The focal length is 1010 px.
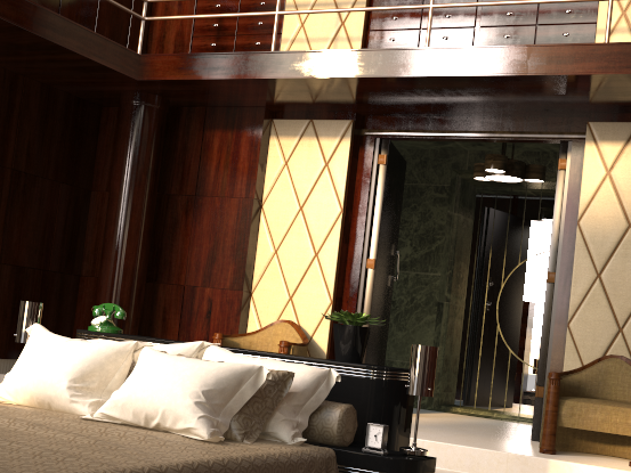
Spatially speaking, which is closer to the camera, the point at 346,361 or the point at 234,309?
the point at 346,361

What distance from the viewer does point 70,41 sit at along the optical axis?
5.83m

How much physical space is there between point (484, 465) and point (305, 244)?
206 cm

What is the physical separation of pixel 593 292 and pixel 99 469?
3838 mm

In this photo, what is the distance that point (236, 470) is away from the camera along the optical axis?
2.89 metres

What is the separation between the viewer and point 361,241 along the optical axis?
6489 millimetres

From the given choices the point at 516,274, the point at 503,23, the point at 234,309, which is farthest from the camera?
the point at 516,274

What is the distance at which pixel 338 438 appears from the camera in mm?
3585

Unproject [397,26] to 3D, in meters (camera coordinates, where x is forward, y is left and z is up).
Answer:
(6.50, -0.53, 1.34)

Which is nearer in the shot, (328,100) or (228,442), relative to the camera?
(228,442)

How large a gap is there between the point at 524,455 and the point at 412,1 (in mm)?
3027

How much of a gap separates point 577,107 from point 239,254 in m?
2.34

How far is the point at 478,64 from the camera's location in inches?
211

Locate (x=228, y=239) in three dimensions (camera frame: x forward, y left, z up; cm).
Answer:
(667, 57, -2)

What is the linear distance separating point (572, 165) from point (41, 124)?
11.3 feet

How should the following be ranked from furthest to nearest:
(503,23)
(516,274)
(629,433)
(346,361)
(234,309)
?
(516,274)
(234,309)
(503,23)
(629,433)
(346,361)

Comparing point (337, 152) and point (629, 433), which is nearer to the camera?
point (629, 433)

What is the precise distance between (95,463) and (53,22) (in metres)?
3.78

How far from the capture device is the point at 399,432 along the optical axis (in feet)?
12.5

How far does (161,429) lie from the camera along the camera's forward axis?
330 cm

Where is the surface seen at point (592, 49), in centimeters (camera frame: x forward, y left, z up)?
(508, -140, 94)

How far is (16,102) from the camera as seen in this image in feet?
21.6

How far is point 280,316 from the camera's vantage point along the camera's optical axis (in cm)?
654
